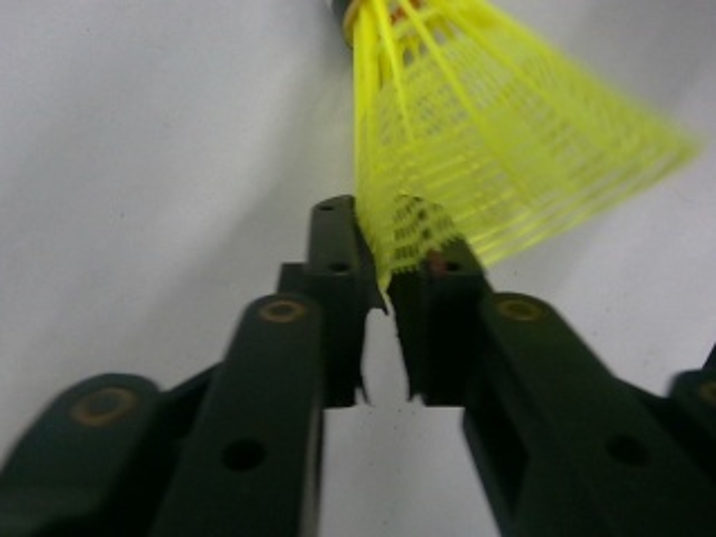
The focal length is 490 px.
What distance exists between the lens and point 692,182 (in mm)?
148

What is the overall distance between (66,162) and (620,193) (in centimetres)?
14.4

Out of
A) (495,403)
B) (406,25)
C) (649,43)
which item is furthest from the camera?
(649,43)

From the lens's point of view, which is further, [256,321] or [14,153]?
[14,153]

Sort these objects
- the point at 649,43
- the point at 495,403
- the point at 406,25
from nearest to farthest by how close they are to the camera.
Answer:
the point at 495,403 < the point at 406,25 < the point at 649,43

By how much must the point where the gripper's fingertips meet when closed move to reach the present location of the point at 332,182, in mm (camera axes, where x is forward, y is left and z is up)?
(11, 9, 17)

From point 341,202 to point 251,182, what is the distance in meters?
0.022

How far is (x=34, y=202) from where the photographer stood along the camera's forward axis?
4.04 inches

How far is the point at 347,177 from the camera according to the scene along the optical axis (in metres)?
0.120

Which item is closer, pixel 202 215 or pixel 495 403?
pixel 495 403

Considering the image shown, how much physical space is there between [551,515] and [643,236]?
0.378ft

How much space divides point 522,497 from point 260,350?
0.132ft

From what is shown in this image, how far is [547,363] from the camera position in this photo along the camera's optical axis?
6.6cm

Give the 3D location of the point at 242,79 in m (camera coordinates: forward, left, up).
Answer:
(0.112, 0.027, 0.044)

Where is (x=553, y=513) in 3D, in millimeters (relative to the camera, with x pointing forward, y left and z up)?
(55, -22, -28)

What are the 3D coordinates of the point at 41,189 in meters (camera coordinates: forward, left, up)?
(0.103, 0.068, 0.017)

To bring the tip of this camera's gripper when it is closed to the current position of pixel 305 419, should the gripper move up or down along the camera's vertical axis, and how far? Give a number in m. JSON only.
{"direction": "down", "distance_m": 0.023}

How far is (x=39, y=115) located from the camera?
0.102 m

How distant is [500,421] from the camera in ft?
0.246

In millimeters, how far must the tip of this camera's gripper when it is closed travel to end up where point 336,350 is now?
32

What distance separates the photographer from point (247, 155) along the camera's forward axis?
11.3 cm

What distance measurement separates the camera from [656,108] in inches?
5.59

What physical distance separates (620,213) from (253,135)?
0.106 meters

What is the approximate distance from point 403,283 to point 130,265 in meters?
0.062

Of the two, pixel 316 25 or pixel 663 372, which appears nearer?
pixel 316 25

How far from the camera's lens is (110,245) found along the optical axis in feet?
0.352

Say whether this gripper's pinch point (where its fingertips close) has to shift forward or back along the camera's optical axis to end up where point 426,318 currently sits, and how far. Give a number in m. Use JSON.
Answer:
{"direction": "back", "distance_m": 0.025}
